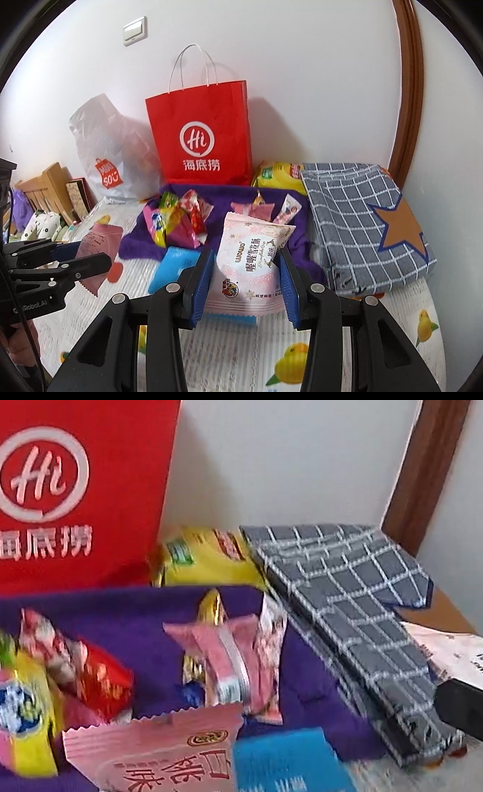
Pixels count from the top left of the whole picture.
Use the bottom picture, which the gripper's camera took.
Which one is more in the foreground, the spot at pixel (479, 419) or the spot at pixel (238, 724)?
The spot at pixel (238, 724)
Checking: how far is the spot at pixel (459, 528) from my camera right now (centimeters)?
66.5 cm
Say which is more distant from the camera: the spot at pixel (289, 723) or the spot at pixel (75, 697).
The spot at pixel (289, 723)
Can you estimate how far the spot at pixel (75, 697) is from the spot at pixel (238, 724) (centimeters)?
21.8 cm
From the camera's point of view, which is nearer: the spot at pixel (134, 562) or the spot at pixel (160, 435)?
The spot at pixel (160, 435)
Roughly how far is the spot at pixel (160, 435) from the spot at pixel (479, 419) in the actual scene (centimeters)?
53.2 cm
